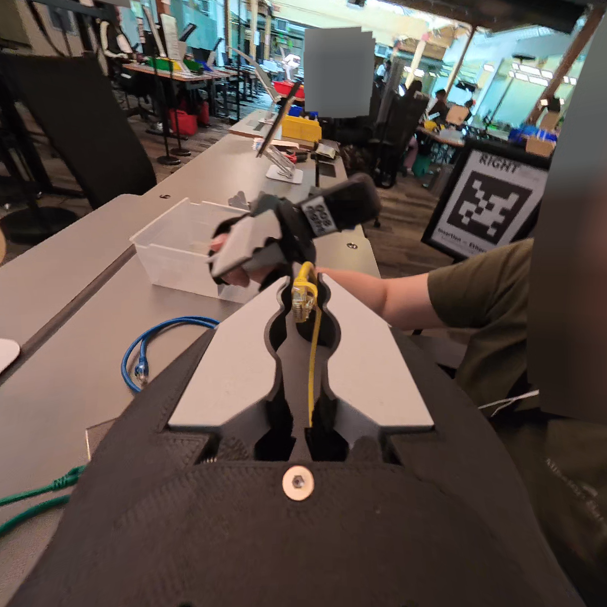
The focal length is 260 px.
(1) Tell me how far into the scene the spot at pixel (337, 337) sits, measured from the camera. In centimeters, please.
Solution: The spot at pixel (337, 337) sits about 9.1 cm away.
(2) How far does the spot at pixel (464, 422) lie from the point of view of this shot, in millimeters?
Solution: It's about 64 mm away.
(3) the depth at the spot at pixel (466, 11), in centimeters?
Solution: Roughly 438.0 cm.
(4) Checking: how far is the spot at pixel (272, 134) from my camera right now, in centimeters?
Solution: The spot at pixel (272, 134) sits about 99.9 cm away.
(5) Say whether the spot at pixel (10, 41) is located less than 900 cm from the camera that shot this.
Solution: Yes.
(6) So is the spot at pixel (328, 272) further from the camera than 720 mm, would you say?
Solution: No.
